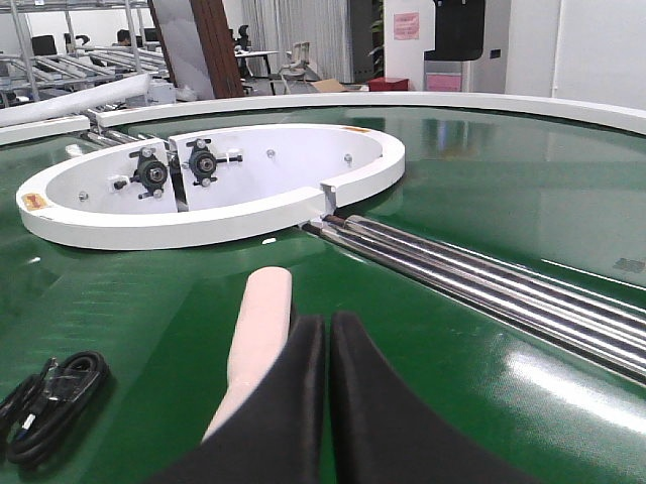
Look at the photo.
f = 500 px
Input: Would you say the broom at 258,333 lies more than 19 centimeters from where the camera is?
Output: yes
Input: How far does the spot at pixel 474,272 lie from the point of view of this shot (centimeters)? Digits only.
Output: 51
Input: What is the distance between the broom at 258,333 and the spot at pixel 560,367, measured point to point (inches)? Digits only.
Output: 9
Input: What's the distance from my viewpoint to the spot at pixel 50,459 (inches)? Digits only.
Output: 13
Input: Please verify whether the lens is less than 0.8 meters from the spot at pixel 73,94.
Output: no
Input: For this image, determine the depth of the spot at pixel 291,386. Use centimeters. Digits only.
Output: 8
